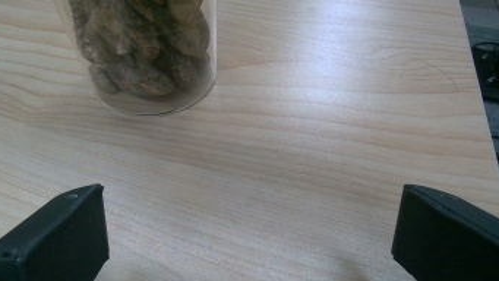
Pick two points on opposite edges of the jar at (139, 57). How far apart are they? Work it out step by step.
Real size ~ 5.9 cm
Opposite edges: (79, 57), (215, 57)
Size in the image = 215 - 79 = 136 px
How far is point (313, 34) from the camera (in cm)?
18.8
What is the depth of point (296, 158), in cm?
13.6
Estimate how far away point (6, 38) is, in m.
0.18
